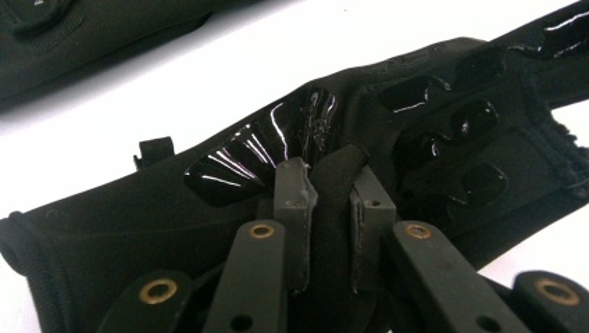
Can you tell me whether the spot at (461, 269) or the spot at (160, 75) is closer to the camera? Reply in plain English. The spot at (461, 269) is closer.
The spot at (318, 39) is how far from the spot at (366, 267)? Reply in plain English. Approximately 11.1cm.
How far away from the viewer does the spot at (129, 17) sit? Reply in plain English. That's 12.5cm.
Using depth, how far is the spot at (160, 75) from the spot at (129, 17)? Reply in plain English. ~2.5cm
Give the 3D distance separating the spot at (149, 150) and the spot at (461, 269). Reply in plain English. That's roughly 11.4cm.
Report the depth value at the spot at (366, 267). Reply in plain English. The depth is 7.7cm.
